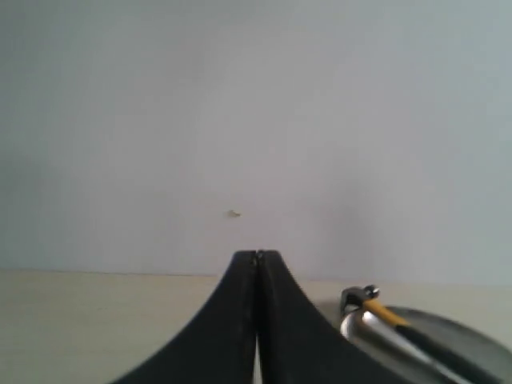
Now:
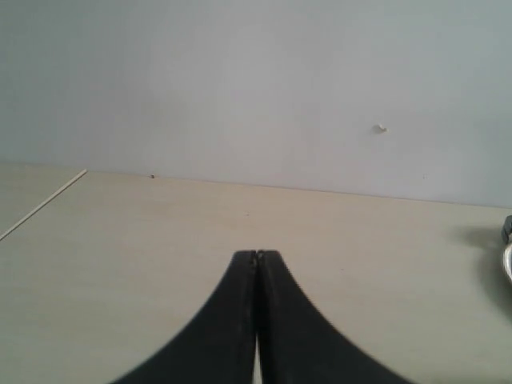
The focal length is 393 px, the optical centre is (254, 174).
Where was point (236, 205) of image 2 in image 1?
[85, 299]
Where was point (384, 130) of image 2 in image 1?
[238, 214]
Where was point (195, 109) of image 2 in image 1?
[42, 195]
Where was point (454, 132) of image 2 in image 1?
[295, 217]
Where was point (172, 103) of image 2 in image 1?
[14, 189]
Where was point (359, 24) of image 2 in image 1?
[211, 123]
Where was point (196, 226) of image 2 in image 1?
[33, 328]
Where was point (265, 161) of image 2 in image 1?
[121, 248]
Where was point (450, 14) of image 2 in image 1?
[284, 121]
